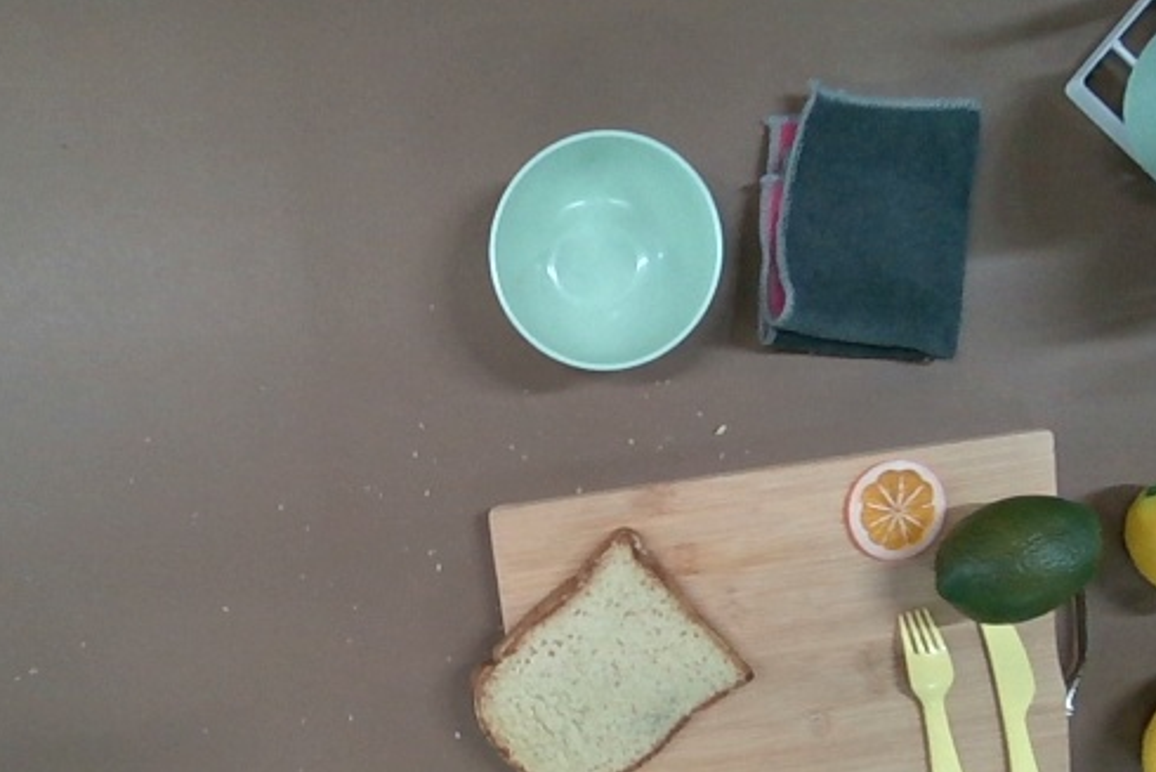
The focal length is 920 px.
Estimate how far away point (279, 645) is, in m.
0.554
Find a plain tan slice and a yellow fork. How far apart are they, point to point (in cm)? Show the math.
Plain tan slice: pixel (612, 697), depth ≈ 52.8 cm
Yellow fork: pixel (940, 747), depth ≈ 54.5 cm
Gap in the image plane ≈ 20.3 cm
Depth gap = 54.5 − 52.8 = 1.7 cm
Straight-line distance = √(gap in the image plane² + depth gap²) = √(20.3² + 1.7²) = 20.4 cm
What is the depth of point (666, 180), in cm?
47.3
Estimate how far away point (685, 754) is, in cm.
55.2
